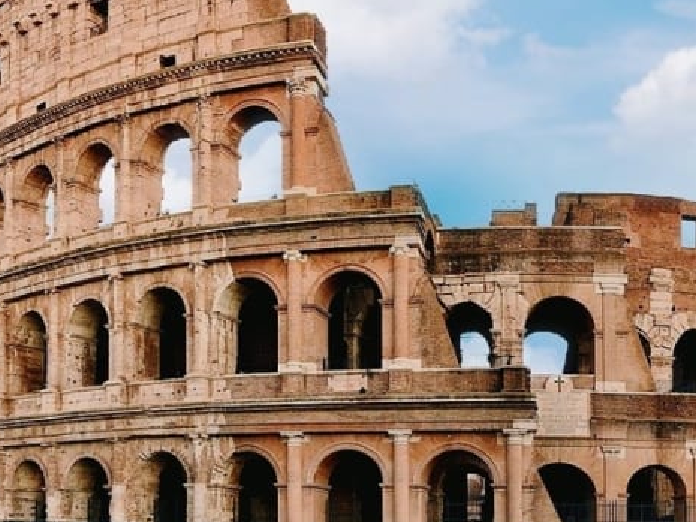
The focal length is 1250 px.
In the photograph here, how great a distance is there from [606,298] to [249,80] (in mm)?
10239

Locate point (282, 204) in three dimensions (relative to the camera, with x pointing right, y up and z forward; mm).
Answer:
(-1553, 1348, 29767)

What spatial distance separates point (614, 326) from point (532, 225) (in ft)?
12.0

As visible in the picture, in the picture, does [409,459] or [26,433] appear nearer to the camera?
[409,459]

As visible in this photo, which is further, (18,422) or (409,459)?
(18,422)

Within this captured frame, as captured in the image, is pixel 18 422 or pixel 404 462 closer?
pixel 404 462

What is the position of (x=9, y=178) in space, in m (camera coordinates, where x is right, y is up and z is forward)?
(-9.49, 2.32, 35.86)

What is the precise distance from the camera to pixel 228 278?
98.9 feet

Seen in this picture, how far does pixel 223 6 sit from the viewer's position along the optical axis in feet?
103

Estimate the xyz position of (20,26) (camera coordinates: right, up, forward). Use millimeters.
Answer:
(-9410, 6766, 36687)

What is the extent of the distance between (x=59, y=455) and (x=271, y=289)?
7.30 meters

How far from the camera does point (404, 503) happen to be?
90.7 feet

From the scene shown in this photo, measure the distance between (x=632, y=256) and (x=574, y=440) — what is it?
7.00m

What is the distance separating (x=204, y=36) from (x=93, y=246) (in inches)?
238

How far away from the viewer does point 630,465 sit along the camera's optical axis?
97.5 ft

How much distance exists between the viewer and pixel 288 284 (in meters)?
29.3

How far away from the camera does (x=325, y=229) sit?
95.2ft

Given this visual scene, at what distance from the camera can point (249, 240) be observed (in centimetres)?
2980

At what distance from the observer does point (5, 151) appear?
3619cm

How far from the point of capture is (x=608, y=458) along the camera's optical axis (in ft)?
97.2

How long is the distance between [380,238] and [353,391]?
354cm
